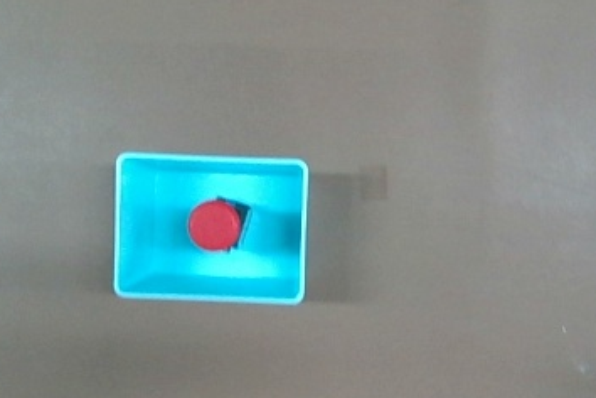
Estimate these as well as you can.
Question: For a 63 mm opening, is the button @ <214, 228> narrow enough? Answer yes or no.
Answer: Yes.

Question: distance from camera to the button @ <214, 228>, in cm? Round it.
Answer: 48 cm.

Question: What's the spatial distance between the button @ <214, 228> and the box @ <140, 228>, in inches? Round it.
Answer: 3 in.

